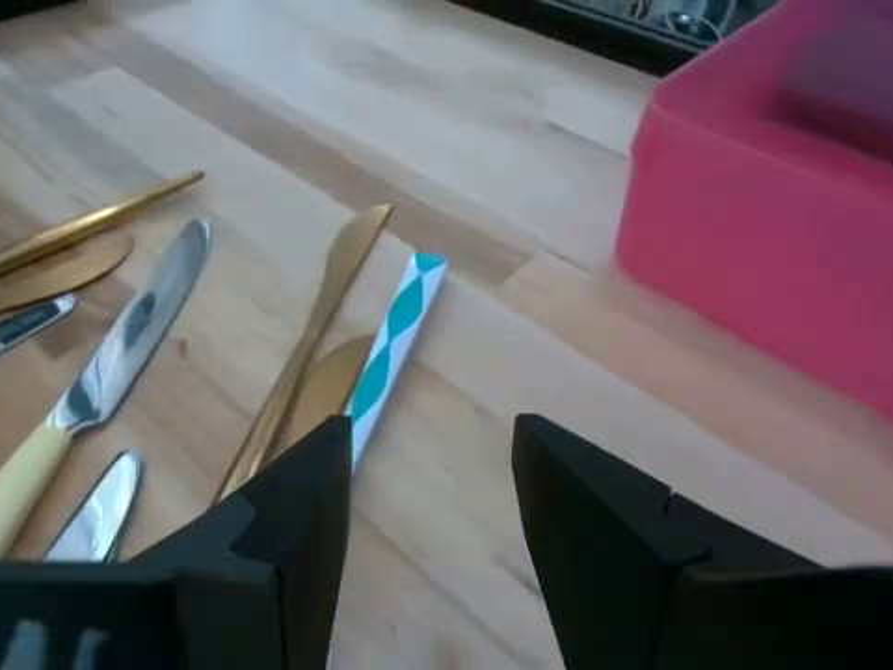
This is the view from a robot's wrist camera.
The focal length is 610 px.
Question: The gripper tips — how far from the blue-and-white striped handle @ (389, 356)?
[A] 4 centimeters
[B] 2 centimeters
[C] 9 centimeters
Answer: [C]

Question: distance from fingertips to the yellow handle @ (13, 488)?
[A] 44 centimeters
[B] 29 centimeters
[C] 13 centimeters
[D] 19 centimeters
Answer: [C]

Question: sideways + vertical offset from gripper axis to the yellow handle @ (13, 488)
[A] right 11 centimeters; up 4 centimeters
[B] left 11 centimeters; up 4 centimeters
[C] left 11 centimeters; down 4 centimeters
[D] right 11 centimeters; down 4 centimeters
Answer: [C]

